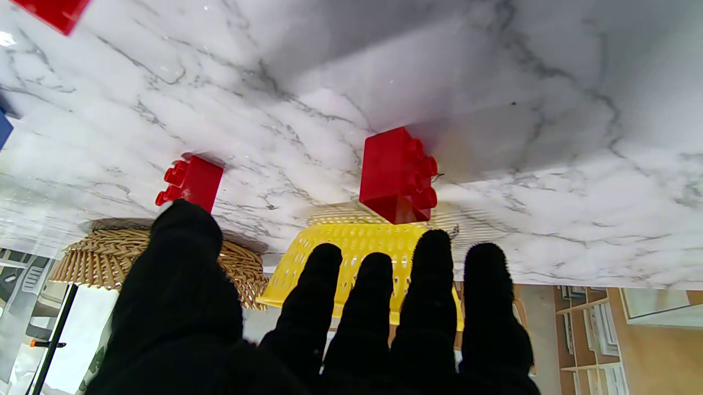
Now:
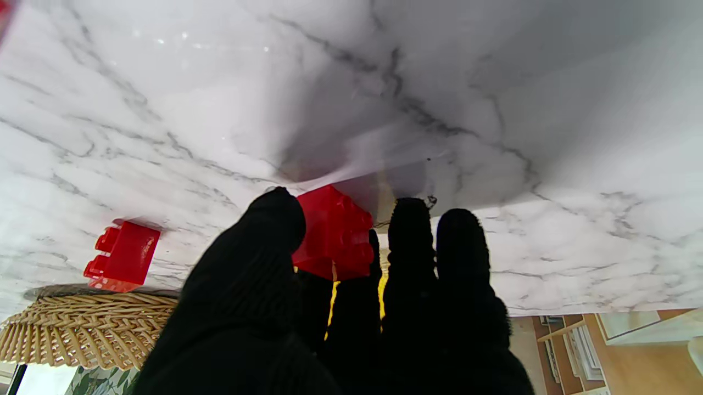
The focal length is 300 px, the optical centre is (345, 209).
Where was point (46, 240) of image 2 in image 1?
[115, 171]
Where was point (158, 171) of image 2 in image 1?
[239, 104]
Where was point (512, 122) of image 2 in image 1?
[616, 66]
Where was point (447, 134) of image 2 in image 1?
[542, 75]
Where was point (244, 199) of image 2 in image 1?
[312, 140]
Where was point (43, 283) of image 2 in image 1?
[101, 216]
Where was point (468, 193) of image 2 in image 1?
[541, 146]
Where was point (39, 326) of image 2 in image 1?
[99, 254]
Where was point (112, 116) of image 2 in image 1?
[211, 41]
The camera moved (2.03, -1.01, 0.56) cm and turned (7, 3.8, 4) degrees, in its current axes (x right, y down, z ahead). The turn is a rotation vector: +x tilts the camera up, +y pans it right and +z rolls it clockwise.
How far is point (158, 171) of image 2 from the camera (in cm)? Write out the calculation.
Same point in image 1: (239, 104)
Lens distortion: small
Corrected for the turn = (239, 104) rotated by (-7, -3.8, -4) degrees = (214, 150)
Parallax in x = 214 - 158 = 56 px
Pixels from centre = 214 - 345 = -131 px
Depth = (focal length * move right - pixels from centre * move ahead) / parallax = (300 * 2.03 - (-131) * 0.56) / 56 = (609 - (-73.36)) / 56 = 682.36 / 56 = 12.2 cm
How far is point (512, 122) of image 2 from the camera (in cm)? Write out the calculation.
Same point in image 1: (616, 66)
Lens distortion: small
Corrected for the turn = (616, 66) rotated by (-7, -3.8, -4) degrees = (562, 99)
Parallax in x = 562 - 512 = 50 px
Pixels from centre = 562 - 345 = 217 px
Depth = (focal length * move right - pixels from centre * move ahead) / parallax = (300 * 2.03 - 217 * 0.56) / 50 = (609 - 121.52) / 50 = 487.48 / 50 = 9.7 cm
